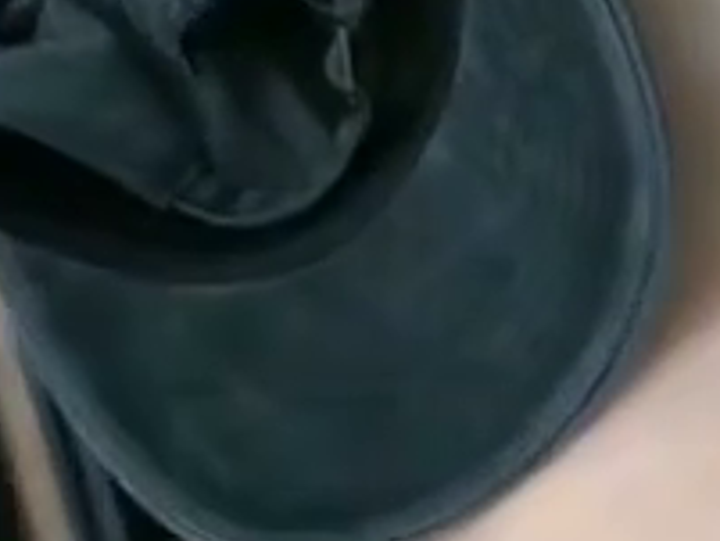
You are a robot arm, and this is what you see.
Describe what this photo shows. A dark grey cap fills most of the view, seen from below so that the underside of its curved brim and part of its inside are visible. Behind it is a blurry, pale beige and pinkish background, and there is something dark at the lower left edge.
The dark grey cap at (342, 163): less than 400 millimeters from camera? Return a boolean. true
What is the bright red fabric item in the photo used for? The fabric item in view is dark grey with a bluish-green tint, not bright red.
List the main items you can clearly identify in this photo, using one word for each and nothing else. Cap
